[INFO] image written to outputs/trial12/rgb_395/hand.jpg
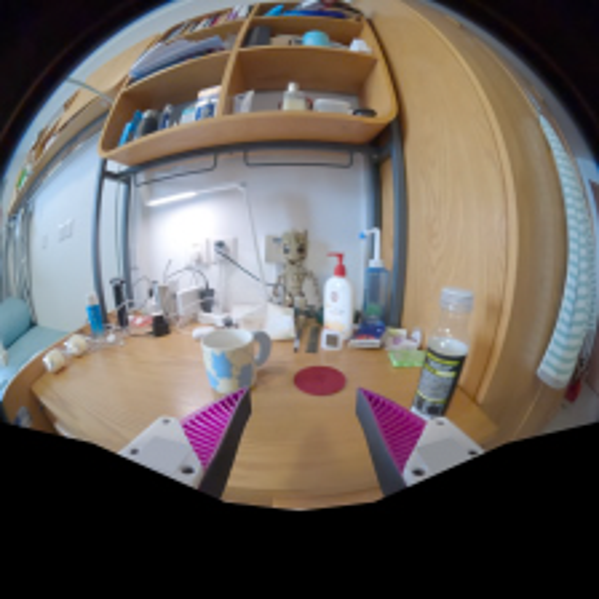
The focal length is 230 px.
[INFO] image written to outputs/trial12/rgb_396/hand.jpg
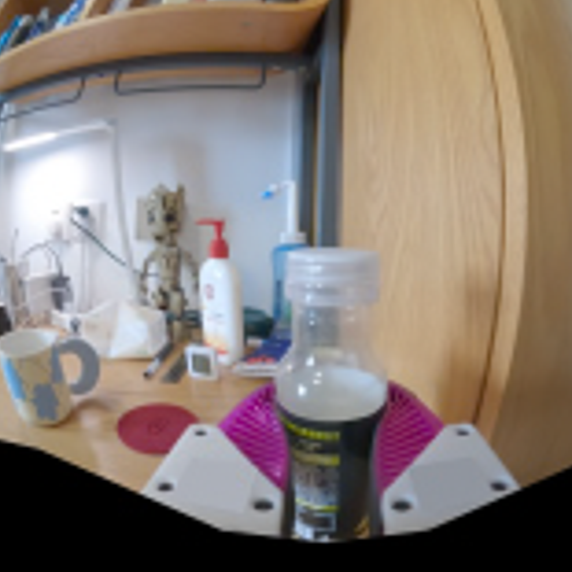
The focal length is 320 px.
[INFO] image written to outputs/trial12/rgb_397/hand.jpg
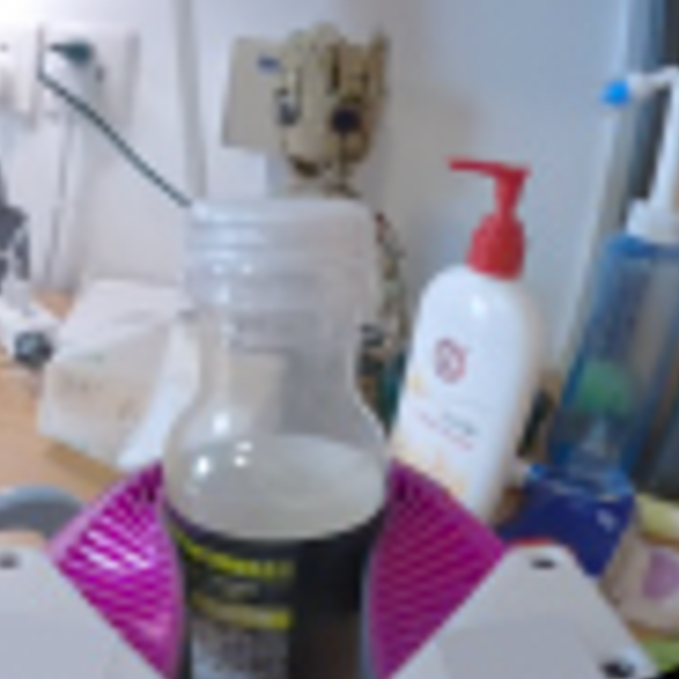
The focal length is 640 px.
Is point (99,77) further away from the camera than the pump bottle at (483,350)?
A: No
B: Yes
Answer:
B
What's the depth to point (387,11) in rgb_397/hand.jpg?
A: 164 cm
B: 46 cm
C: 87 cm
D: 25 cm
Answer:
B
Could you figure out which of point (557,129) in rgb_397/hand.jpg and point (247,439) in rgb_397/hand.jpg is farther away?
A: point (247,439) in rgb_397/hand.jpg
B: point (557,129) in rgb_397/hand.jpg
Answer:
B
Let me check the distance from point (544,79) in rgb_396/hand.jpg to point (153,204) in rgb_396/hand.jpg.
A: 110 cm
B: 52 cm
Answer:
B
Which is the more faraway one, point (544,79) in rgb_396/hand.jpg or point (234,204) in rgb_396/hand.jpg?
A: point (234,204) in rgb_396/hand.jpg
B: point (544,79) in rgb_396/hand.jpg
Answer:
A
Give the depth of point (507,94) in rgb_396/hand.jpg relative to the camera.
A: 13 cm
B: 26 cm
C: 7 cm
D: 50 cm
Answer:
A
